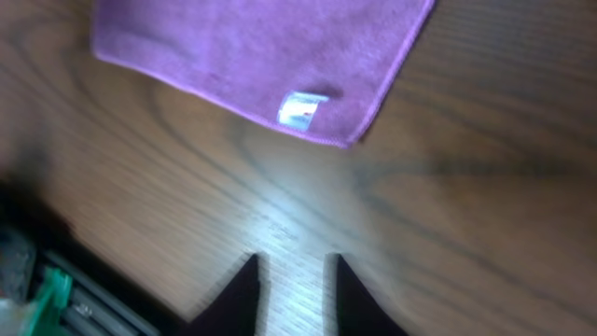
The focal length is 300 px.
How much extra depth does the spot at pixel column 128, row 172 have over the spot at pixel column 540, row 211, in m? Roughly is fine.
0.11 m
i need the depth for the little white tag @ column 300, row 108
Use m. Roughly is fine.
0.19 m
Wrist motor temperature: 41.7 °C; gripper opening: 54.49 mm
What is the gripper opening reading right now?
The gripper opening reads 54.49 mm.
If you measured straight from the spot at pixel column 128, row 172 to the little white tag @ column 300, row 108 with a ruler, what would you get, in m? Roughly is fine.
0.17 m
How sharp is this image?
Blurry and low resolution.
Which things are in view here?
Purple cloth, white tag, wooden surface, dark gripper tips, dark and green items.
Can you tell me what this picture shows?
A purple cloth with a small white tag lies on a brown wooden surface, with dark gripper tips at the bottom edge and some dark and green items in the lower left corner.
